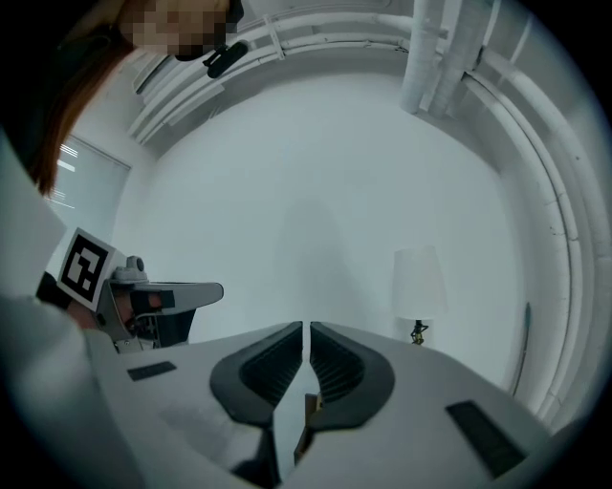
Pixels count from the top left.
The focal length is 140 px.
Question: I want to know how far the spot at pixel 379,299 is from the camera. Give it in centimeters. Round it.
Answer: The distance between the lens and the spot at pixel 379,299 is 46 centimeters.

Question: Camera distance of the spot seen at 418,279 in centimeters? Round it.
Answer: Along the camera's viewing axis, the spot seen at 418,279 is 29 centimeters out.

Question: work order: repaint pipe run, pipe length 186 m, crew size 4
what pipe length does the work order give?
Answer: the work order gives a pipe length of 186 m.

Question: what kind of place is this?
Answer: a plain white room with exposed pipes

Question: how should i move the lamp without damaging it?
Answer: hold it by its stem or base and keep it upright, rather than squeezing the shade.

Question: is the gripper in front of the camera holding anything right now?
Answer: it doesn't seem to be holding anything, as its dark jaws look closed with nothing at the tips.

